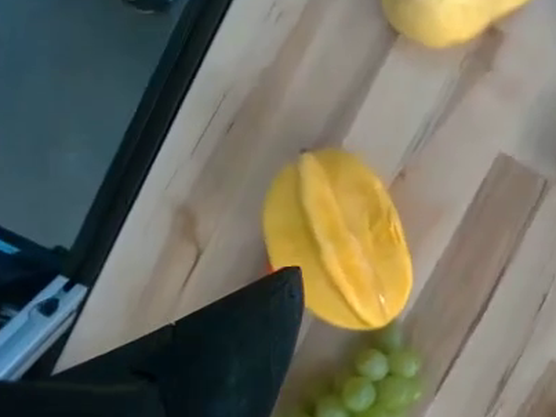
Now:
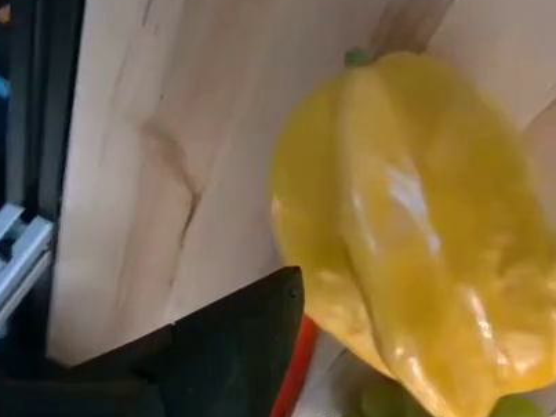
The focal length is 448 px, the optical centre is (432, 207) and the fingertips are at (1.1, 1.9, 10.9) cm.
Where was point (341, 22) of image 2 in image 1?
[296, 145]
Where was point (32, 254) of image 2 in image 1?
[67, 311]
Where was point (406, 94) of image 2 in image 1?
[330, 164]
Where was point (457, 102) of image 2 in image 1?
[352, 168]
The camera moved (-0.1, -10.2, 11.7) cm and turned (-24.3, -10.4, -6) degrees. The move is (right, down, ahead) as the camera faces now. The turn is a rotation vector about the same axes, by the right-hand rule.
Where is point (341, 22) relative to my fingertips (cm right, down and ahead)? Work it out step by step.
Same point in image 1: (296, 145)
Lens distortion: small
Without the rotation = (296, 145) rotated by (24.3, 10.4, 6) degrees = (386, -80)
Parallax in y = -80 − 22 = -102 px
Pixels from centre = -80 − 207 = -287 px
Depth = (focal length × move down − pixels from centre × move ahead) ÷ parallax = (448 × (-10.2) − (-287) × 11.7) ÷ (-102) = (-4569.6 − (-3357.9)) ÷ (-102) = -1211.7 ÷ (-102) = 11.9 cm
Right of the camera = (x − centre x) × depth ÷ focal length = (341 − 432) × 11.9 ÷ 448 = -2.4 cm
Down from the camera = (y − centre y) × depth ÷ focal length = (22 − 207) × 11.9 ÷ 448 = -4.9 cm
Offset = (right, down, depth) − fingertips = (-2.4, -4.9, 11.9) − (1.1, 1.9, 10.9) = (-3.5, -6.8, 1.0) cm
Between the fingers? no
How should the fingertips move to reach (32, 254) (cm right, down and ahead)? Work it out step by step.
Same point in image 1: (67, 311)
Lens distortion: small
Without the rotation = (67, 311) rotated by (24.3, 10.4, 6) degrees = (185, 86)
Parallax in y = 86 − 254 = -168 px
Pixels from centre = 86 − 207 = -121 px
Depth = (focal length × move down − pixels from centre × move ahead) ÷ parallax = (448 × (-10.2) − (-121) × 11.7) ÷ (-168) = (-4569.6 − (-1415.7)) ÷ (-168) = -3153.9 ÷ (-168) = 18.8 cm
Right of the camera ≈ -17.0 cm
Down from the camera ≈ 2.0 cm
Offset = (right, down, depth) − fingertips = (-17.0, 2.0, 18.8) − (1.1, 1.9, 10.9) = (-18.1, 0.1, 7.9) cm
Between the fingers? no
